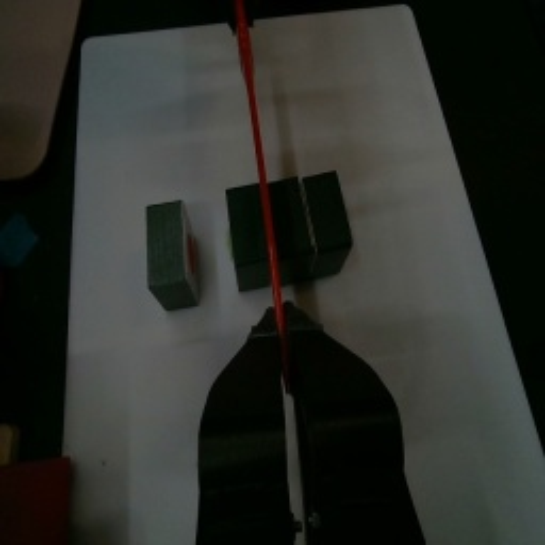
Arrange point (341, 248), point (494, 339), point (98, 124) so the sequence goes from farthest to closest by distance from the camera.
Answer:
point (98, 124)
point (494, 339)
point (341, 248)

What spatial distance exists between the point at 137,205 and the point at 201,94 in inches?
3.10

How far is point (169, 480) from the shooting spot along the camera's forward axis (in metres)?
0.180

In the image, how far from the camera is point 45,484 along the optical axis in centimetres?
14.9

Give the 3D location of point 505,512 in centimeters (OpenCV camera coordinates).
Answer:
(12.9, 9.7, 18.1)

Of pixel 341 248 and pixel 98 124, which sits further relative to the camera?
pixel 98 124

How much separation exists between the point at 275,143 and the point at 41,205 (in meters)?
0.162

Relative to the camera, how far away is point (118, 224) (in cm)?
21.6

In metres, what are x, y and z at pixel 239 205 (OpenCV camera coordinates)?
(-0.018, -0.030, 0.180)

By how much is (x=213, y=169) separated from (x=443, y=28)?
0.690ft

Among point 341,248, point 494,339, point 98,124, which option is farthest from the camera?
point 98,124

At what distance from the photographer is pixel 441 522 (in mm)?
177

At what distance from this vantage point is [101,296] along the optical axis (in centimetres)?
20.4

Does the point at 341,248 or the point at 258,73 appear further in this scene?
the point at 258,73

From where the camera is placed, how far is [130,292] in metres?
0.205

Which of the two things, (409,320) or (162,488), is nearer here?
(162,488)

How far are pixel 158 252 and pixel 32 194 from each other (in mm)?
117

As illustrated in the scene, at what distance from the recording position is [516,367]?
7.90 inches

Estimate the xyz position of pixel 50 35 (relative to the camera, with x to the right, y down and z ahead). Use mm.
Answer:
(-174, -143, 255)

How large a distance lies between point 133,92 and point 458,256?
0.808 ft

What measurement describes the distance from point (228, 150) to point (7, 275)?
0.509ft

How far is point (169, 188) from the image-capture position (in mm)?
223

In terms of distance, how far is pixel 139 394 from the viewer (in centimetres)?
19.1
